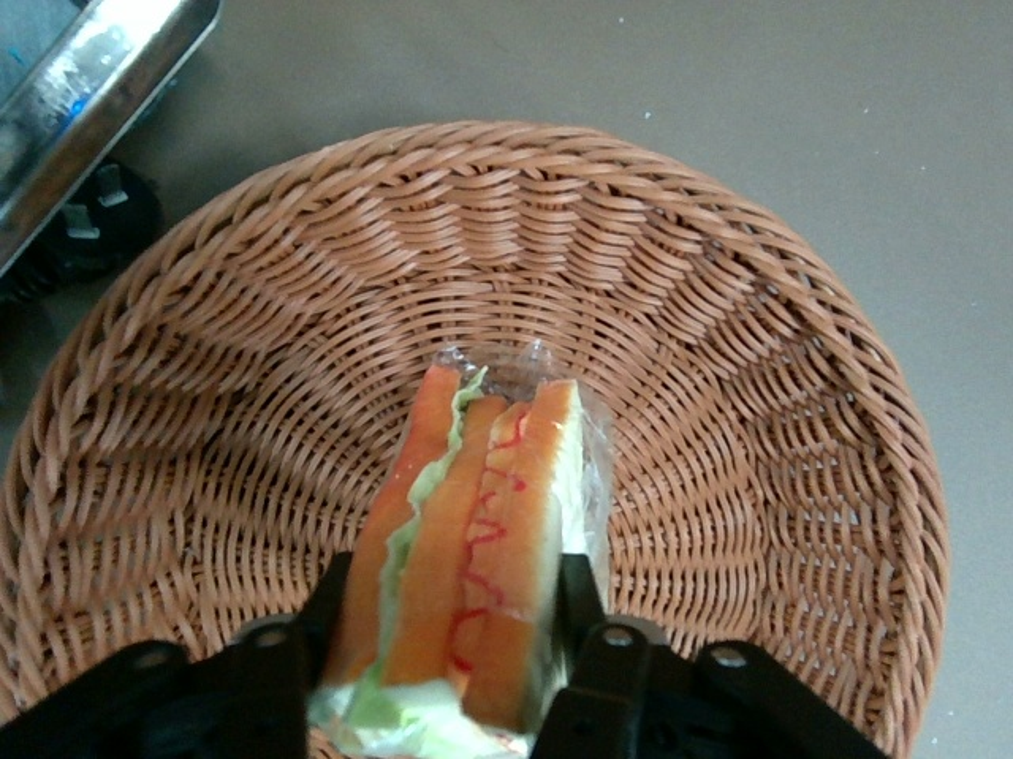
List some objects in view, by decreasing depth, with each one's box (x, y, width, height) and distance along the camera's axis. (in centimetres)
brown wicker basket: [0, 123, 948, 633], 21.8 cm
black plastic part: [0, 160, 161, 142], 19.8 cm
silver metal tray: [0, 0, 220, 275], 14.2 cm

